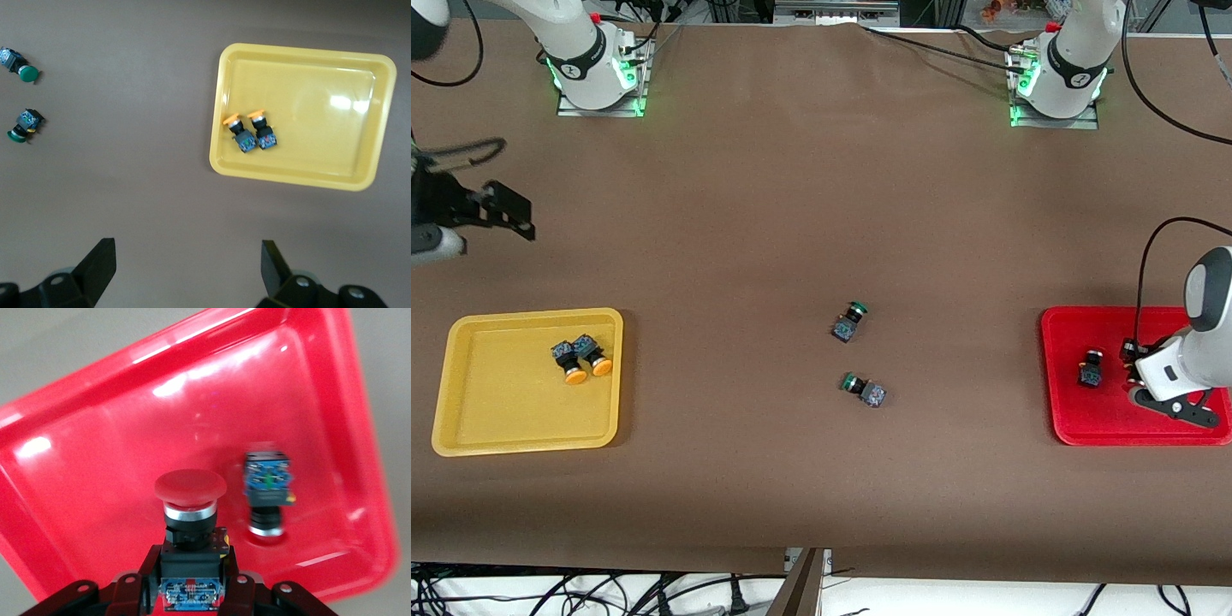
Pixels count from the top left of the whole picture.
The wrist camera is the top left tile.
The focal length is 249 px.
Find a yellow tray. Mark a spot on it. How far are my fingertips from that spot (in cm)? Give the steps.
Where the fingertips would meet: at (190, 245), depth: about 16.4 cm
Yellow tray: at (321, 128), depth: about 51.7 cm
Ahead = object depth - fingertip depth = 51.7 - 16.4 = 35.3 cm
Right of the fingertips: about 24.9 cm
Down from the fingertips: about -11.5 cm
Straight-line distance = sqrt(ahead^2 + right^2 + down^2) = sqrt(35.3^2 + 24.9^2 + (-11.5)^2) = 44.7 cm
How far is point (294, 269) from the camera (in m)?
0.563
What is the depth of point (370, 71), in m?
0.489
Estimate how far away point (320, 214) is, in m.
0.540
